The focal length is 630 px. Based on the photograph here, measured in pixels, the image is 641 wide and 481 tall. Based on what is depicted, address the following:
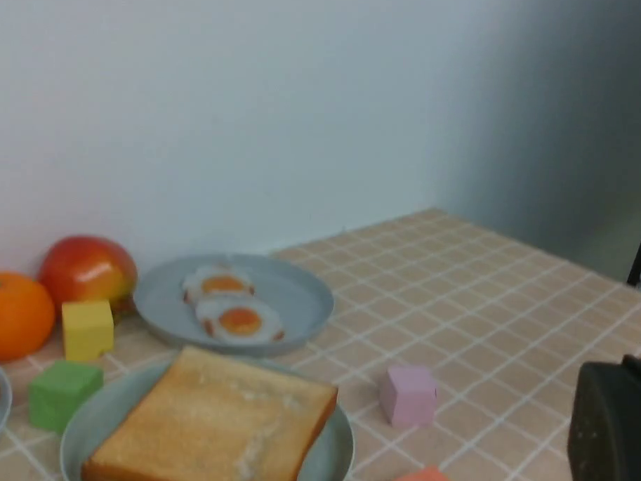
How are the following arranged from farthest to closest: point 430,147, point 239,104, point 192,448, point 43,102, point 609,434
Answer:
point 430,147, point 239,104, point 43,102, point 192,448, point 609,434

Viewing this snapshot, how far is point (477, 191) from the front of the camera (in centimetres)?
106.6

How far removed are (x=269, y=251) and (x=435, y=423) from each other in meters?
0.33

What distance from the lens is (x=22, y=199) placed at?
54.8 cm

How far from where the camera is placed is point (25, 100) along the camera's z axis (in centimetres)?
51.7

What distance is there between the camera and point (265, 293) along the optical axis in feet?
2.26

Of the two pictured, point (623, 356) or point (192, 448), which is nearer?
point (192, 448)

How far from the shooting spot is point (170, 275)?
2.206 ft

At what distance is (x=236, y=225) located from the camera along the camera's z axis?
72.4 cm

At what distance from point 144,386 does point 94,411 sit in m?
0.04

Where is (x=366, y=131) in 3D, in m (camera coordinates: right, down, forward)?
(0.060, -0.141, 0.820)

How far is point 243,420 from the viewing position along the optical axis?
0.43m

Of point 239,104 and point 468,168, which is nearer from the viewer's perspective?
point 239,104

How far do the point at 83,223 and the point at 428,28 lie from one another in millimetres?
495

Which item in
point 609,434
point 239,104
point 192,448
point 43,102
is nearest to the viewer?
point 609,434

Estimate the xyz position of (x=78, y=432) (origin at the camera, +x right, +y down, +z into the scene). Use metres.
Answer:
(-0.163, 0.130, 0.444)

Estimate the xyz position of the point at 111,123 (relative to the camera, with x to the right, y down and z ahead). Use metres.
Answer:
(-0.181, -0.102, 0.576)

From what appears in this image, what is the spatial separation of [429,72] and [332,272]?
310 millimetres

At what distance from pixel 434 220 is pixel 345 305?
1.270 feet

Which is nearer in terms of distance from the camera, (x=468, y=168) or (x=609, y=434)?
(x=609, y=434)

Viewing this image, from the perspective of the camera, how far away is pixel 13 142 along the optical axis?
1.723ft

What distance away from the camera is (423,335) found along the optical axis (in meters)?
0.66

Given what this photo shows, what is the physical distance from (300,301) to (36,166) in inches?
11.00
